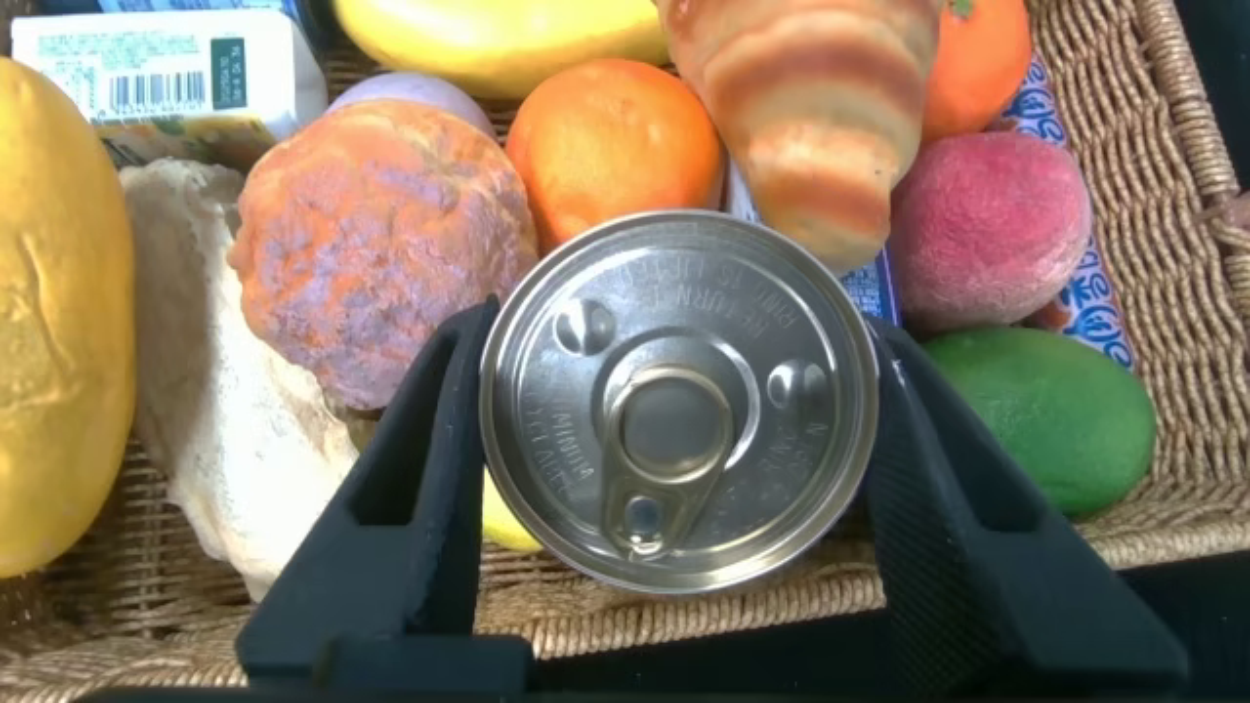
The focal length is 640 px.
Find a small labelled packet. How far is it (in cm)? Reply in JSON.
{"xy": [166, 71], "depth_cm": 19.6}
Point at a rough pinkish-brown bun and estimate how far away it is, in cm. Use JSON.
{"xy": [372, 233], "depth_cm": 13.4}
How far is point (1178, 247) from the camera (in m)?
0.22
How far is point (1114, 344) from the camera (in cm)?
22.8
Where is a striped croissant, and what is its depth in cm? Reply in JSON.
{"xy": [811, 98], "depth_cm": 15.3}
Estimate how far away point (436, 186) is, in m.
0.14
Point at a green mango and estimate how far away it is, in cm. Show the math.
Location: (1034, 409)
Edge pixels: (1001, 329), (1132, 489)
Size in the image = √((1132 - 1001)² + (489 - 329)²) = 207 px
Real size ≈ 5.9 cm
Depth = focal length · real size / size in the image = 640 · 5.9 / 207 = 18.2 cm
